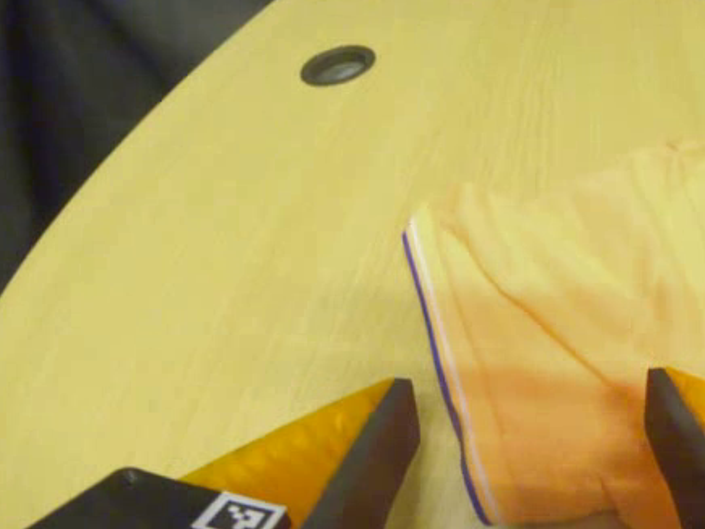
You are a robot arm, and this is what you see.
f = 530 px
the wooden table at pixel (217,236) camera distance	27.3 centimeters.
distance between the wooden table at pixel (217,236) and the spot at (516,280)	15.7 centimeters.
greater camera distance (the spot at (196,198), the spot at (553,21))	The spot at (553,21).
depth to the spot at (411,238)	23.5 centimeters.
